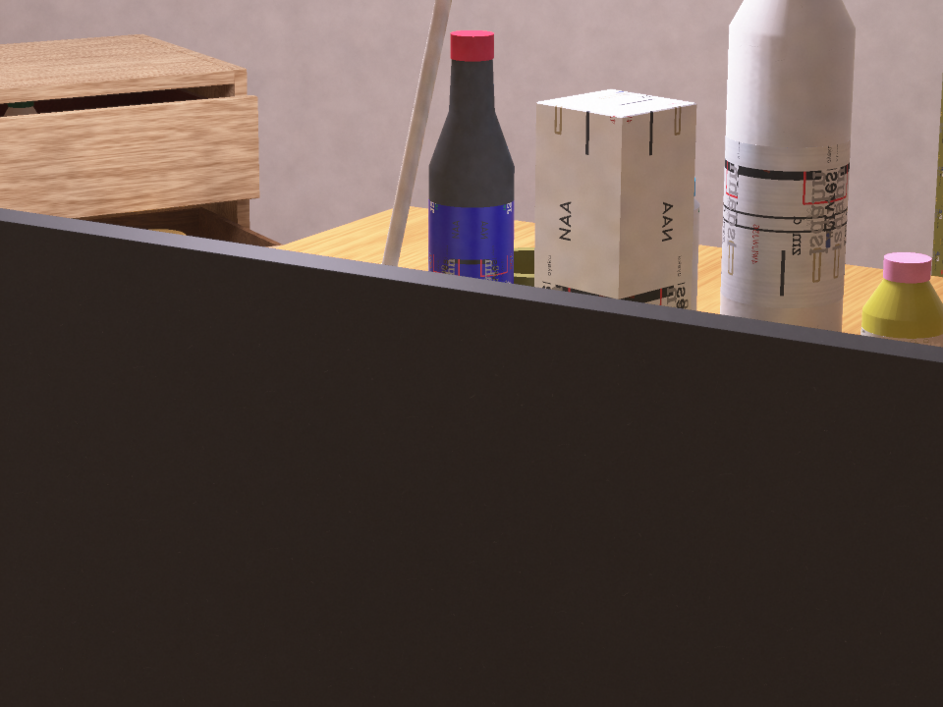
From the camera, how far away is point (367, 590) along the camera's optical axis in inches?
41.66

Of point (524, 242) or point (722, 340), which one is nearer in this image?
point (722, 340)

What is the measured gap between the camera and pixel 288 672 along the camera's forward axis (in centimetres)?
109.1

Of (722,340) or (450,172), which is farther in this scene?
(450,172)

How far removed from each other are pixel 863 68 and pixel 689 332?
2955mm

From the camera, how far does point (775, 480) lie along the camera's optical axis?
3.101 ft

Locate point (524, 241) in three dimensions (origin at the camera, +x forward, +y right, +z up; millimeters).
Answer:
(2135, 45, 96)

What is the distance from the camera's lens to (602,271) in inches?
62.44

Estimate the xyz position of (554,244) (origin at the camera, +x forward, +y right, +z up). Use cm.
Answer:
(161.2, 5.4, 7.0)

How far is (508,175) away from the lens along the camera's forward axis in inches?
67.93

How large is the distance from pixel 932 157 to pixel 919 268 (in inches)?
90.92

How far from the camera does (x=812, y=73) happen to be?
1715 millimetres

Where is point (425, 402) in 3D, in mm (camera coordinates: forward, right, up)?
(1020, -19, -20)

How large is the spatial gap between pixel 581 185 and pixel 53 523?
546 millimetres

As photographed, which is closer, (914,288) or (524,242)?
(914,288)

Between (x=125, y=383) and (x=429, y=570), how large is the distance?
0.168 meters

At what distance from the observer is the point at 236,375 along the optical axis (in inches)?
42.05

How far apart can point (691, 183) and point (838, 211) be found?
188 mm

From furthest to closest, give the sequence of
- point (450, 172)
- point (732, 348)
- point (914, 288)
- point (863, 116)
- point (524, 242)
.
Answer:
point (863, 116) → point (524, 242) → point (450, 172) → point (914, 288) → point (732, 348)

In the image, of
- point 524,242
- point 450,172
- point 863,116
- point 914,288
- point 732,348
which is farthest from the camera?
point 863,116

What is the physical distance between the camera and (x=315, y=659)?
1082 millimetres

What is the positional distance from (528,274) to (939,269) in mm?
1748

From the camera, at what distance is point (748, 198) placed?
175.0cm
